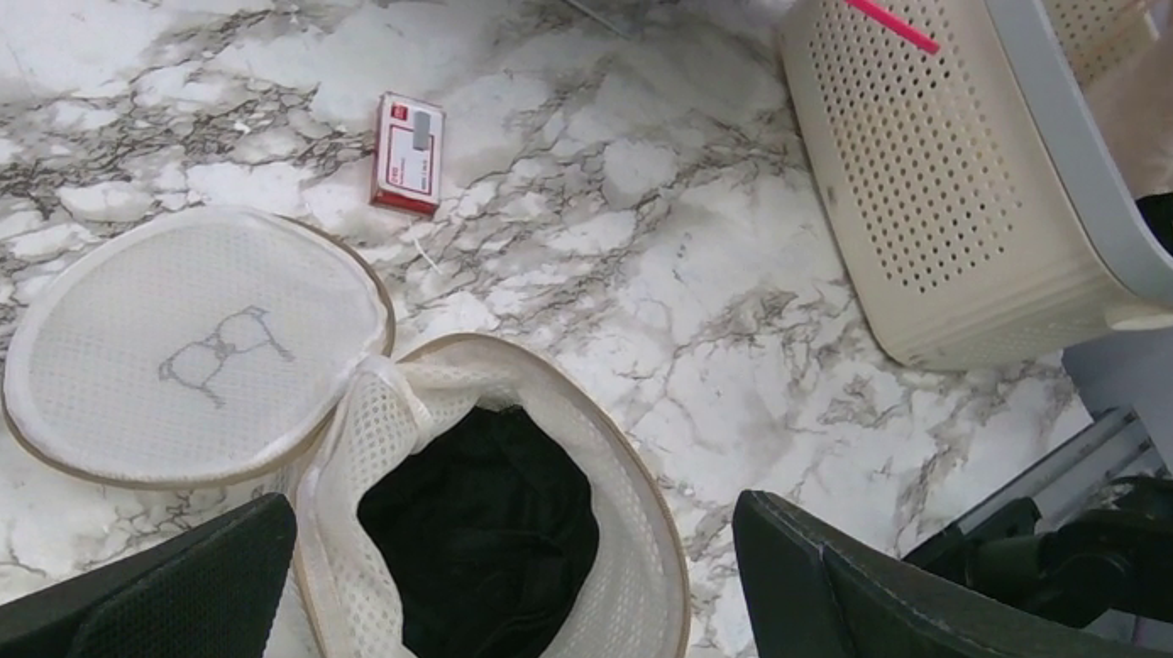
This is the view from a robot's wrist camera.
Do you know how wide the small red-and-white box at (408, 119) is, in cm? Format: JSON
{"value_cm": 3.6}
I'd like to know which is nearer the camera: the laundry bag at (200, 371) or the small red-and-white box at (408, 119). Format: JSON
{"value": "laundry bag"}
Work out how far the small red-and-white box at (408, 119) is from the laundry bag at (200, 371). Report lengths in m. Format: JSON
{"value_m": 0.200}
